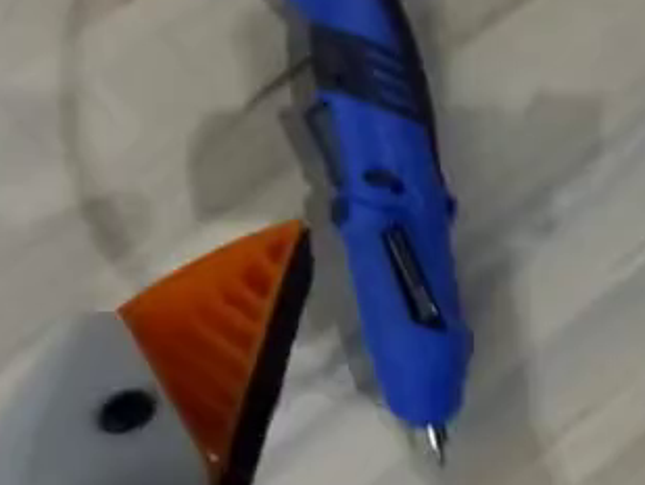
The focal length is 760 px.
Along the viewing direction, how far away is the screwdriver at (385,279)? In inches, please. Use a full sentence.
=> The camera sees the screwdriver at (385,279) at a depth of 13 inches.
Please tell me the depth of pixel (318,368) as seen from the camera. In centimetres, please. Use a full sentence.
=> In camera coordinates, pixel (318,368) has a depth of 37 centimetres.
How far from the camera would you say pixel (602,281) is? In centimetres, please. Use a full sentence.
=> The z-distance from the camera to pixel (602,281) is 38 centimetres.
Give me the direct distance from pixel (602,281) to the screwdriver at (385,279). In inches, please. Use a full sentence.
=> The 3D distance between pixel (602,281) and the screwdriver at (385,279) comes to 5 inches.
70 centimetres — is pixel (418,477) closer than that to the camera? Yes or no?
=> yes
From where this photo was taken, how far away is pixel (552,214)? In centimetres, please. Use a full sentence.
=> The camera sees pixel (552,214) at a depth of 37 centimetres.
